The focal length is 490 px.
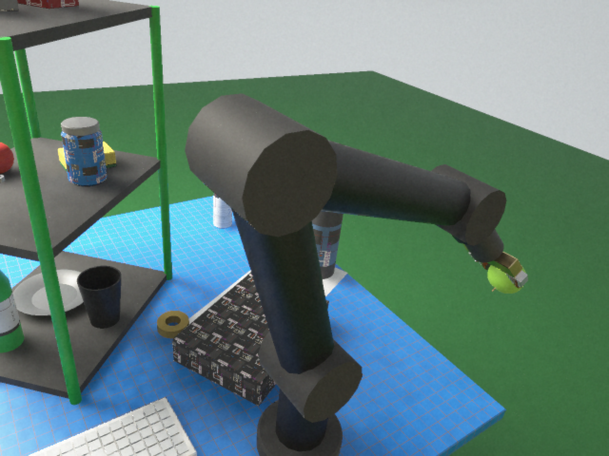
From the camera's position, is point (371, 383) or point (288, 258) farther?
point (371, 383)

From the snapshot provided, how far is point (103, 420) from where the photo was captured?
832 millimetres

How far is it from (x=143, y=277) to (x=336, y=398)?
623 millimetres

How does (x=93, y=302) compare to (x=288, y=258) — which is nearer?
(x=288, y=258)

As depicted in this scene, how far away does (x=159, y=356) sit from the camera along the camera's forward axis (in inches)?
38.06

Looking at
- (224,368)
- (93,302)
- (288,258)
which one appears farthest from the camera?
(93,302)

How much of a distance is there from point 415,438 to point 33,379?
687 mm

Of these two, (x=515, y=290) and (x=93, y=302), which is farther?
(x=515, y=290)

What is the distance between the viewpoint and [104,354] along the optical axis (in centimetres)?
93.5

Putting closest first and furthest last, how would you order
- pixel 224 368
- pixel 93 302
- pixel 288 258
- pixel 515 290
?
pixel 288 258 < pixel 224 368 < pixel 93 302 < pixel 515 290

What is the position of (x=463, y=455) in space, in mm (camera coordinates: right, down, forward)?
(572, 818, 1750)

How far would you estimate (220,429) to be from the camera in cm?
83.9

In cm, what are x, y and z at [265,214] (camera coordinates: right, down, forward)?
(-3.6, -1.3, 45.7)

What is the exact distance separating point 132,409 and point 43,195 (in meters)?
0.406

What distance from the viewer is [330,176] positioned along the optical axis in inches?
19.12

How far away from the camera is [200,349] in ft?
2.997

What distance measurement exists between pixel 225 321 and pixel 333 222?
35.0cm

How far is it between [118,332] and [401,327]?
611 mm

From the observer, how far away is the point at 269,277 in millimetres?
555

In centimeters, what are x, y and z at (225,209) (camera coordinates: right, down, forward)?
(-22.1, -5.2, 137.0)

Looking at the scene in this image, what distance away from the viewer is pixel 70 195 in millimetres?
856

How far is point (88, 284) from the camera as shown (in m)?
0.992

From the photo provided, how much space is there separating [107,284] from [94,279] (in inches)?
1.05
